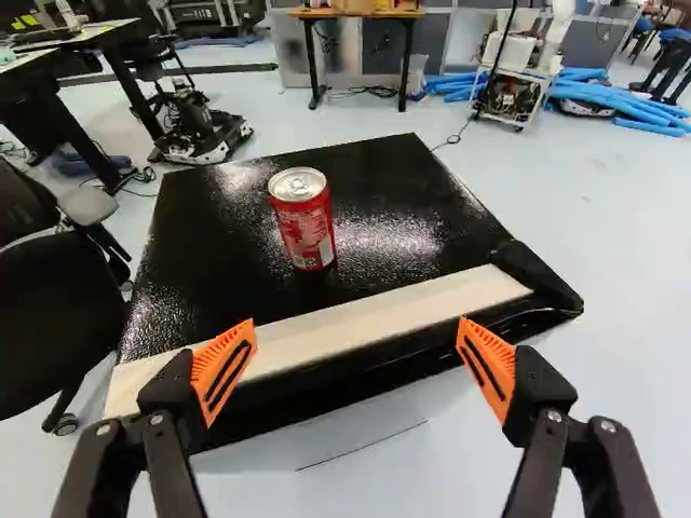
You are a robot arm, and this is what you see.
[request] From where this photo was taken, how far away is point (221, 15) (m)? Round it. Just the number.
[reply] 4.1
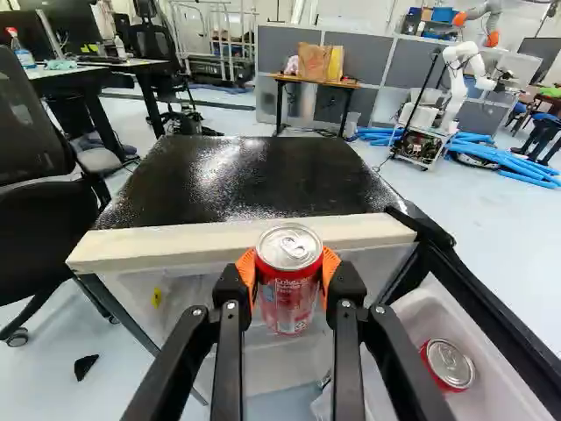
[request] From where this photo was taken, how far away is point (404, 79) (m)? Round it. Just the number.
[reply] 2.7
